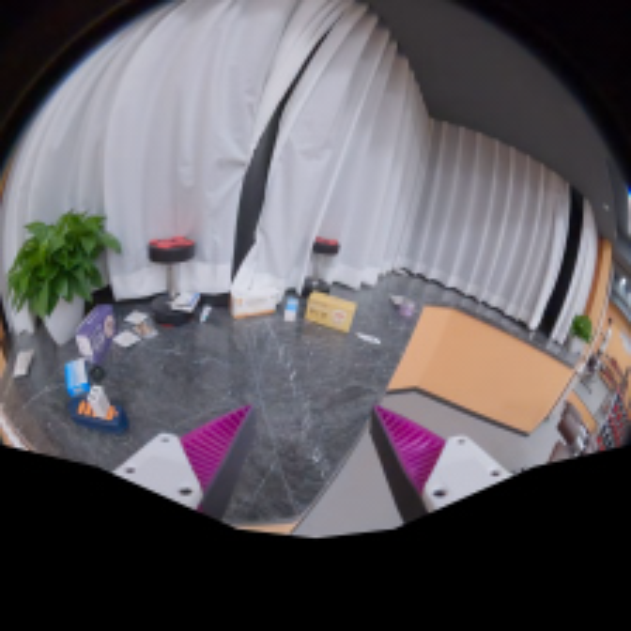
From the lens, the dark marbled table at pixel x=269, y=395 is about 568 millimeters away.
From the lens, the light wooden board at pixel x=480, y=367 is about 1727 millimeters away.
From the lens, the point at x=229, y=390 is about 554 millimeters away.
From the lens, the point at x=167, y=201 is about 603 millimeters away.
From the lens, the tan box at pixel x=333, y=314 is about 913 millimeters away.
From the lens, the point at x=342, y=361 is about 756 millimeters away.
